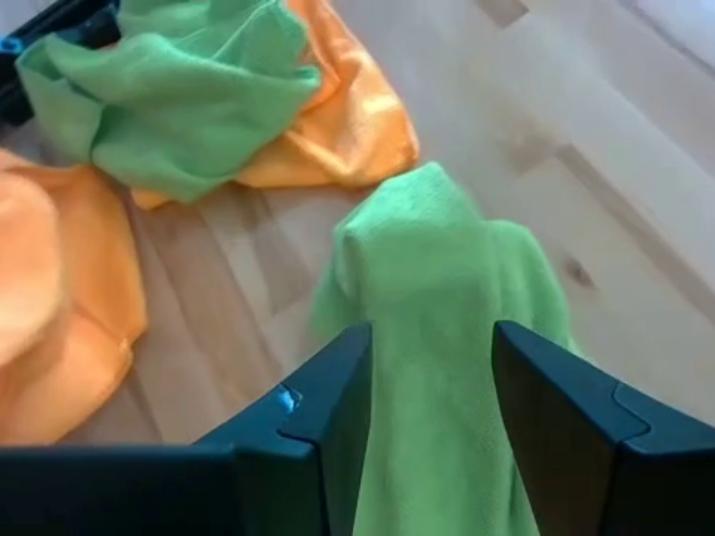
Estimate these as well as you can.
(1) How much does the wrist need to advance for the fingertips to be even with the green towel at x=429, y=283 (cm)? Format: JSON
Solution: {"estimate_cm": 11.8}
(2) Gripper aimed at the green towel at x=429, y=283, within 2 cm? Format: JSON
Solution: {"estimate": false}
